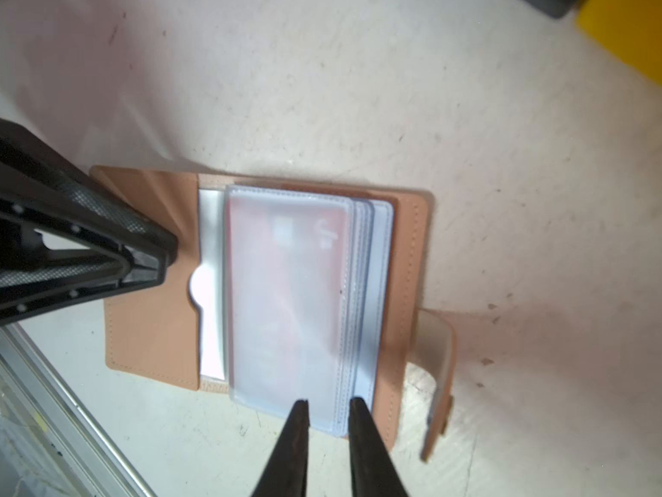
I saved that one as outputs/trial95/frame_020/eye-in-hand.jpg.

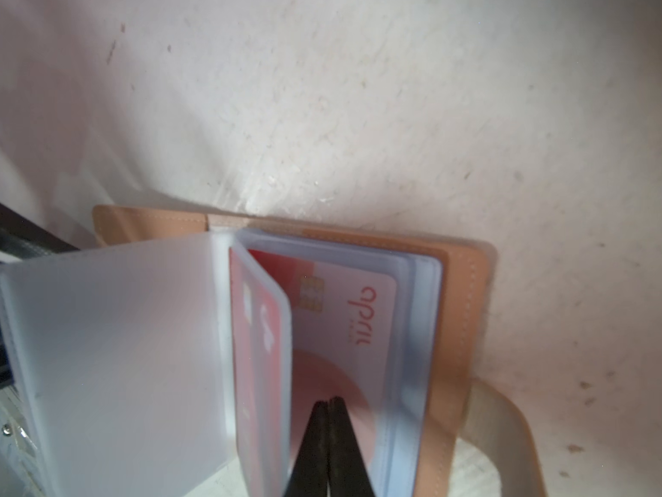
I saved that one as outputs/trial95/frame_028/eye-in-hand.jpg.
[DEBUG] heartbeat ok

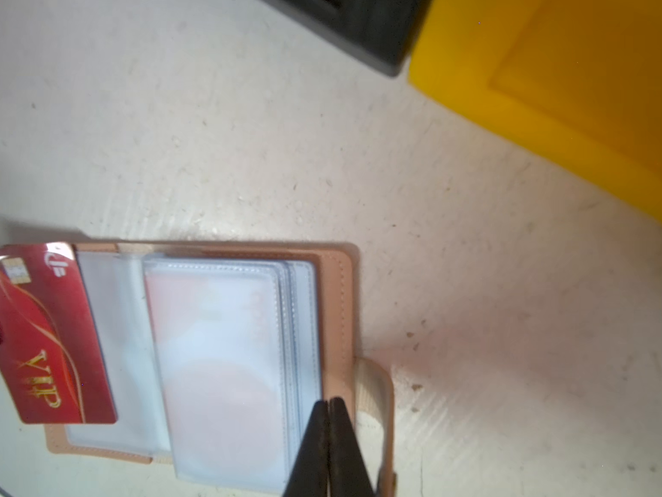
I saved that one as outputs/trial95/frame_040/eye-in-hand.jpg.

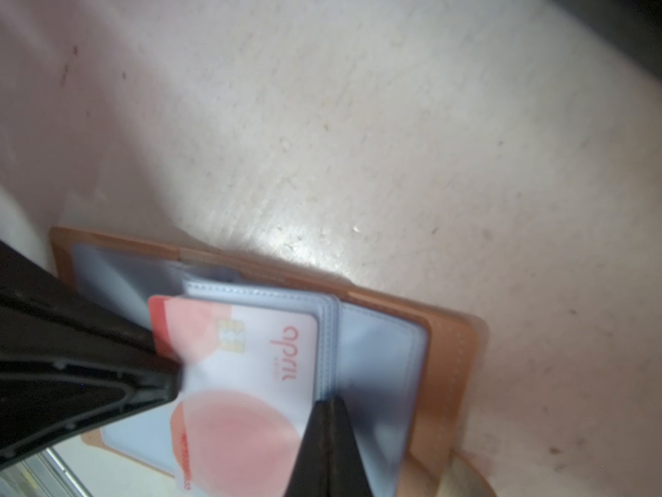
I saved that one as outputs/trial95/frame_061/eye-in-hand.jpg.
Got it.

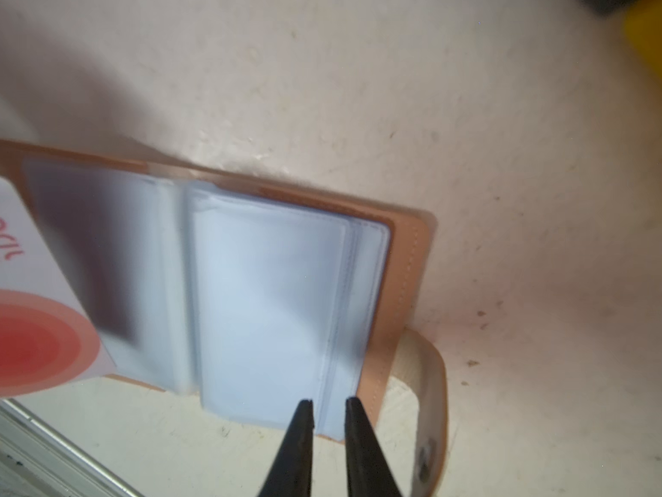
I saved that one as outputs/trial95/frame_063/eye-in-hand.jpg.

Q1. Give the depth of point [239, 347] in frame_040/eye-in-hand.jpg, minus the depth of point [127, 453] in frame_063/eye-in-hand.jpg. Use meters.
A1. -0.071 meters

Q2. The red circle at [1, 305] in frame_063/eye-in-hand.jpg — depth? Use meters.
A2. 0.091 meters

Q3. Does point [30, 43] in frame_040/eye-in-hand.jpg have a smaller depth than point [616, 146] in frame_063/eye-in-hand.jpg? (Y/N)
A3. N

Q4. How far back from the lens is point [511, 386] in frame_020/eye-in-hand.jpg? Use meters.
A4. 0.106 meters

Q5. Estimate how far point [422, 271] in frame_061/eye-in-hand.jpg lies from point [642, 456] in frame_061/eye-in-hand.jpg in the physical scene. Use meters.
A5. 0.068 meters

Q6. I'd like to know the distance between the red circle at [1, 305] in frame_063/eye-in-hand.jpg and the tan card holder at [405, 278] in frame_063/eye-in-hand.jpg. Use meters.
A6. 0.131 meters

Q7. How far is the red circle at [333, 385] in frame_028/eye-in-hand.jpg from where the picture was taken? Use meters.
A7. 0.099 meters

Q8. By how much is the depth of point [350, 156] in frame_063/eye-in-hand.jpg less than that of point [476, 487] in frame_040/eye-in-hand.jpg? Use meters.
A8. 0.022 meters

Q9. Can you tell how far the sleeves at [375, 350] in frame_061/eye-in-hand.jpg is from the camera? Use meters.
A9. 0.084 meters

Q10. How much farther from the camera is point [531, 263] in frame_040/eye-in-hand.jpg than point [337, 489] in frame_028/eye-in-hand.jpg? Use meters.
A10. 0.032 meters

